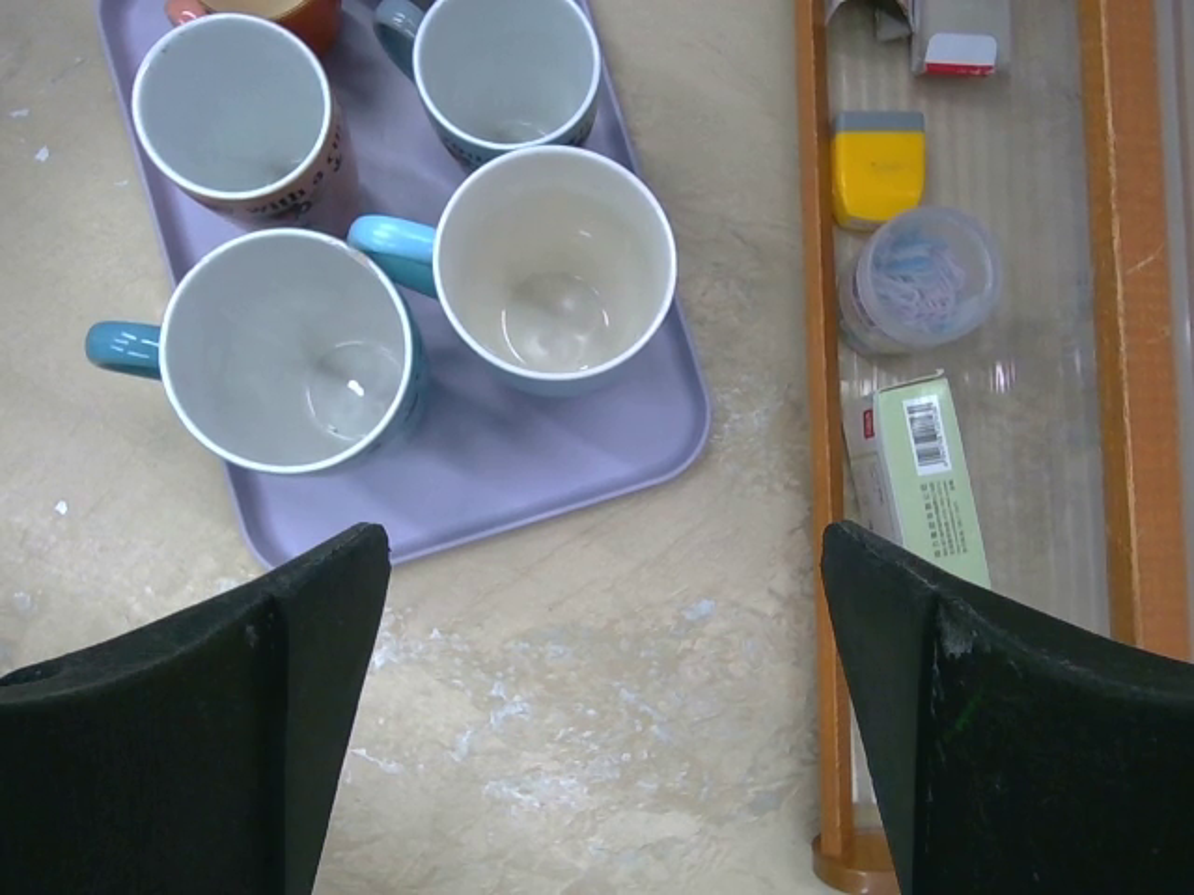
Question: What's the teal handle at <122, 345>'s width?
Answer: 1.7 cm.

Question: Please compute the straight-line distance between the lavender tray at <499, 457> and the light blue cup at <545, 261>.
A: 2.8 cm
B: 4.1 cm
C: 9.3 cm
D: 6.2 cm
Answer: C

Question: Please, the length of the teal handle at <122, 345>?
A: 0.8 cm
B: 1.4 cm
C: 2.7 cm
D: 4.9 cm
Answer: C

